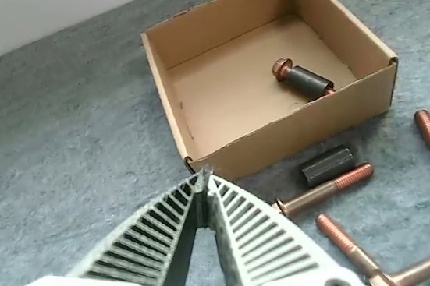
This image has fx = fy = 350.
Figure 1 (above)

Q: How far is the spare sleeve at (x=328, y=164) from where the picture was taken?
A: I'd estimate 0.234 meters.
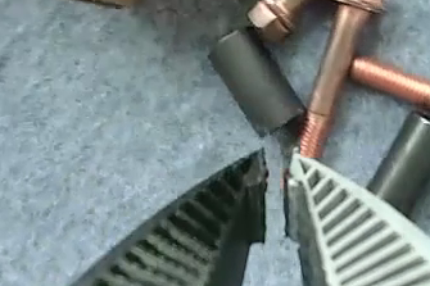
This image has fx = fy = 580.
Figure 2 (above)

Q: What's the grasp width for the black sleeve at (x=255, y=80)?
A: 0.018 meters
